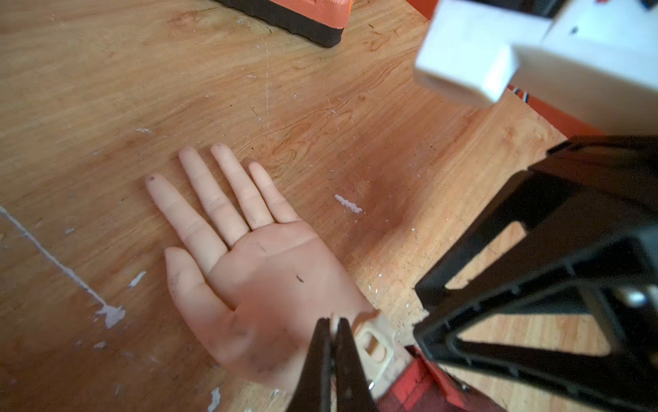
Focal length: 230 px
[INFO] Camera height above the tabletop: 18.1 centimetres
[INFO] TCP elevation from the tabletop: 7.7 centimetres
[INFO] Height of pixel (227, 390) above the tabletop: 0.0 centimetres
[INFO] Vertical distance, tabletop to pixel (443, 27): 14.4 centimetres
